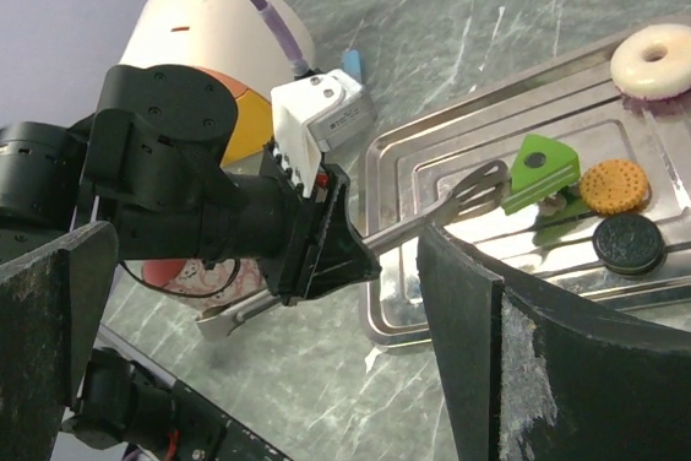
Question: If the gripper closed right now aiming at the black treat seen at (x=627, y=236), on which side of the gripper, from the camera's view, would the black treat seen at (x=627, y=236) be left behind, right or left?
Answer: Right.

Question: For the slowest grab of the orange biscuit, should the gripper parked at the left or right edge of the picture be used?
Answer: Left.

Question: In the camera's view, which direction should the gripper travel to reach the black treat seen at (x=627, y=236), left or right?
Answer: Right.

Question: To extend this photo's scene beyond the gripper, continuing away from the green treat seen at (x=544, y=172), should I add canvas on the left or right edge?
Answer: Left.

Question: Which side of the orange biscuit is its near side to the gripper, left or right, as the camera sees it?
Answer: Left.

